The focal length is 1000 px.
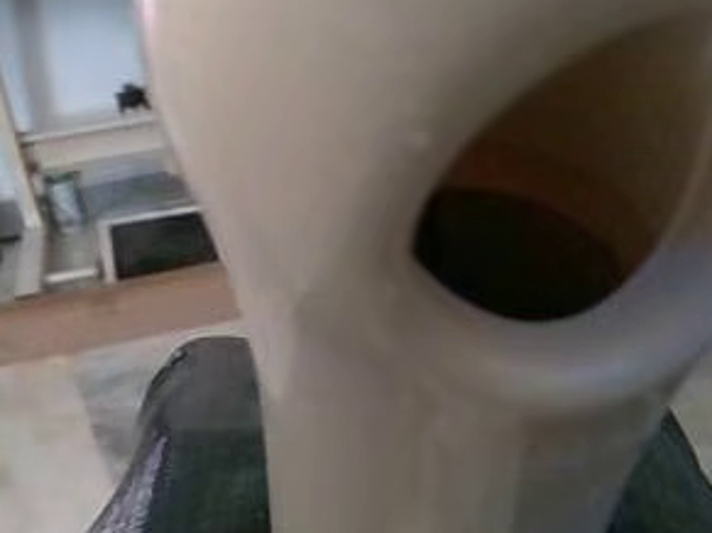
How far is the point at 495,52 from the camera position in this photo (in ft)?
0.16

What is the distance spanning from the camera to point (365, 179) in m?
0.05

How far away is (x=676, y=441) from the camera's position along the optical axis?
2.98 inches

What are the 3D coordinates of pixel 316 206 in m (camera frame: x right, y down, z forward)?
(-0.002, -0.003, 0.053)

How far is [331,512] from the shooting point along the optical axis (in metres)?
0.06

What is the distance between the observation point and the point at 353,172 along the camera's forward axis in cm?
5.1

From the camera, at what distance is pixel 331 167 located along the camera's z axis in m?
0.05

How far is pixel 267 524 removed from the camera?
0.214ft

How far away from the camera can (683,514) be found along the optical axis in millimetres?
68

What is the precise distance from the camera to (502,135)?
0.06 metres
